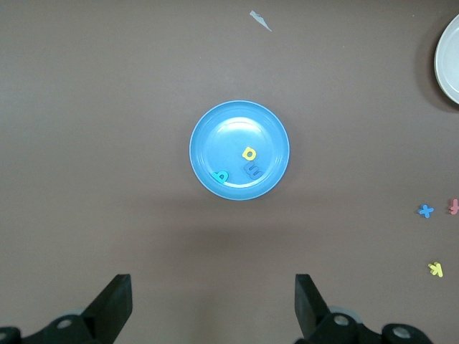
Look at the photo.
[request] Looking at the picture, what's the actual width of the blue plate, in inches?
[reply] 7.9 inches
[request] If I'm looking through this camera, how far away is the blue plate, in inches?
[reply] 22.1 inches
